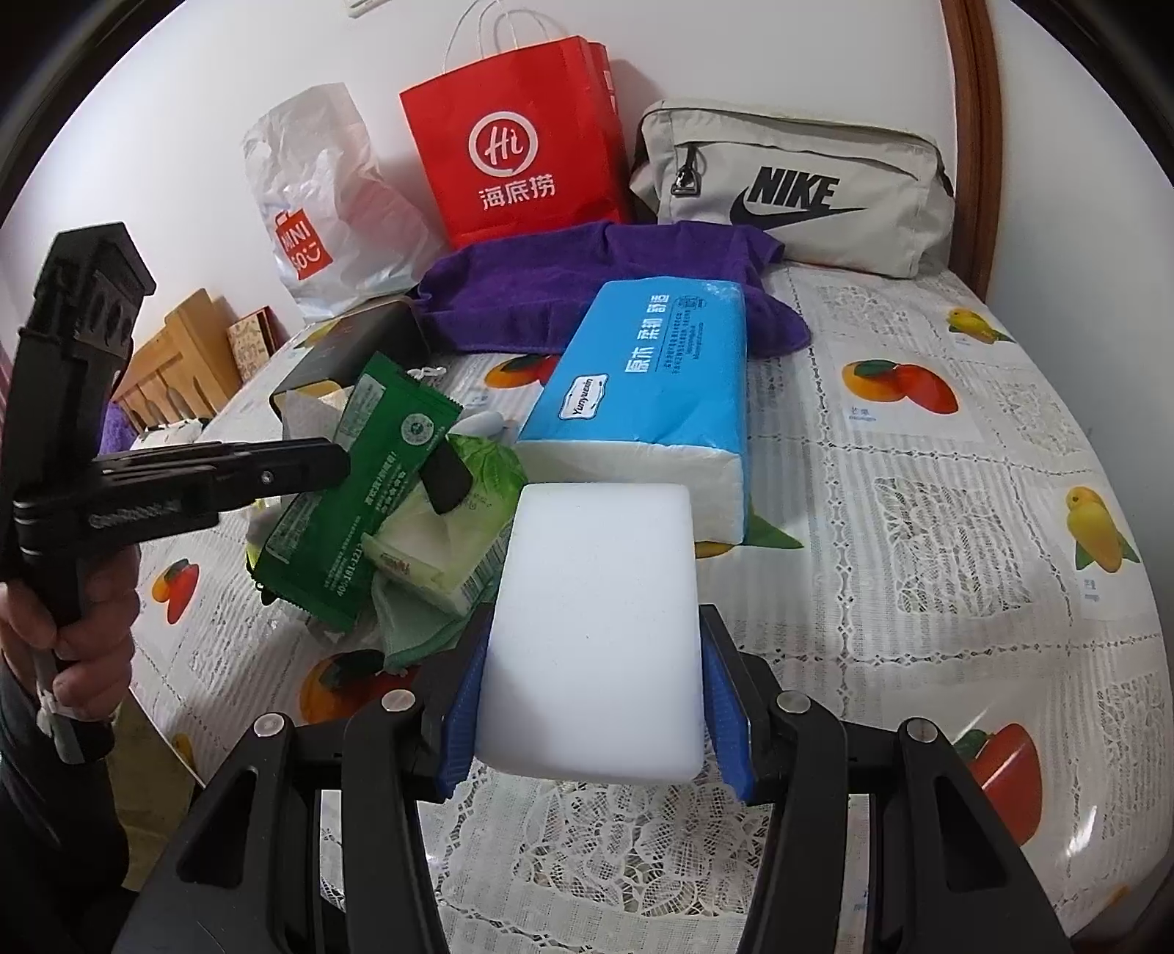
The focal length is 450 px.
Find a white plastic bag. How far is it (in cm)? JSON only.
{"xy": [348, 240], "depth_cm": 42.7}
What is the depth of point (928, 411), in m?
0.220
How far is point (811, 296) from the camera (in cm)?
33.2
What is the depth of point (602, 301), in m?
0.245
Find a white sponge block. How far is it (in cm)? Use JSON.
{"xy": [593, 660], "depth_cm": 9.2}
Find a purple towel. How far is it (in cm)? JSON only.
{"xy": [503, 276], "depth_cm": 45.8}
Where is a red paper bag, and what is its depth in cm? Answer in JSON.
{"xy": [519, 140], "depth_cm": 38.6}
